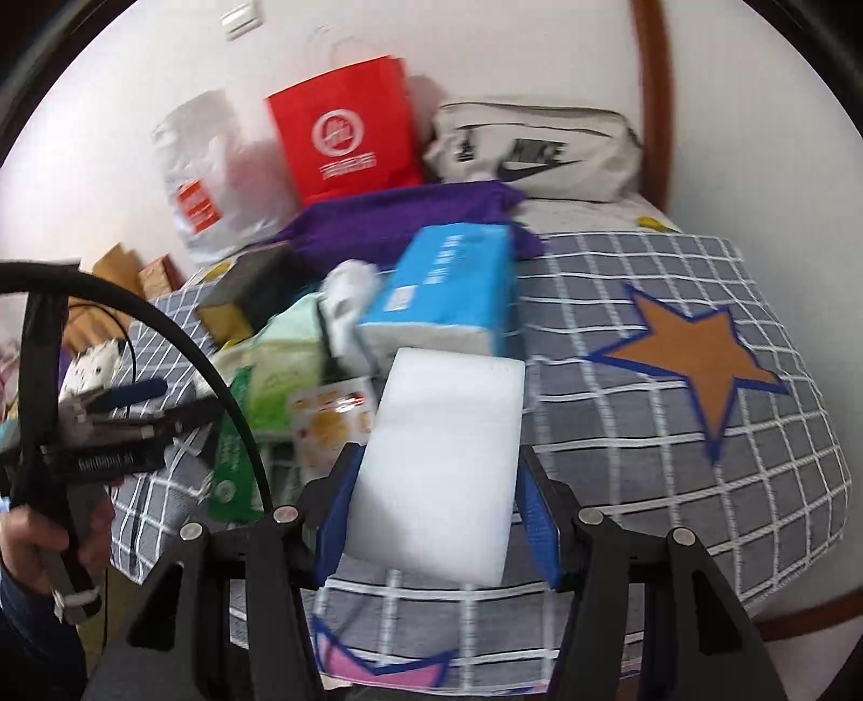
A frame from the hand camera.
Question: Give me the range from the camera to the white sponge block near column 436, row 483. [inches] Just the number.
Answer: 3.9

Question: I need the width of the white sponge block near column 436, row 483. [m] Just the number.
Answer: 0.049

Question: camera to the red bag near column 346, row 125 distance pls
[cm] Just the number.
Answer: 42.1

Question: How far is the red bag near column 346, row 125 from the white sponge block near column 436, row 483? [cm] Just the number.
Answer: 55.9

